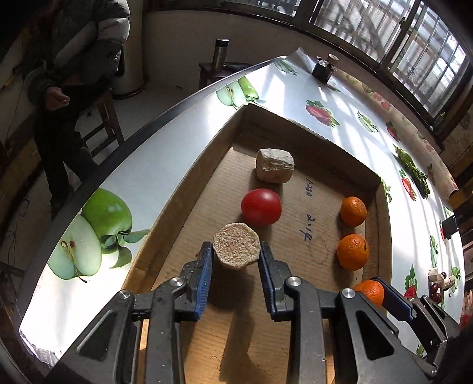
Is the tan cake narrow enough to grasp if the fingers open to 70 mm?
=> Yes
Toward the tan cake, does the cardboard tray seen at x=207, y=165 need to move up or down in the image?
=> Down
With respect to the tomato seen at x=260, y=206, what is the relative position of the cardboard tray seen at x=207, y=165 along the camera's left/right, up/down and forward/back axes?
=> Left by 43 mm / up by 34 mm / forward by 16 mm
